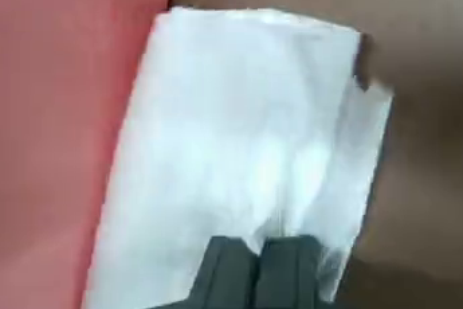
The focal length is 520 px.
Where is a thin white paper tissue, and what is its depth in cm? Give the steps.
Location: (252, 130)
Edge pixels: (116, 157), (363, 213)
Size in the image = √((363 − 116)² + (213 − 157)²) = 253 px
Real size ≈ 8.4 cm
Depth = focal length × real size ÷ size in the image = 520 × 8.4 ÷ 253 = 17.3 cm
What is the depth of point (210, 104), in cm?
16.8
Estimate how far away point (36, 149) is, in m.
0.140
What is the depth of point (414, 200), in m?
0.157
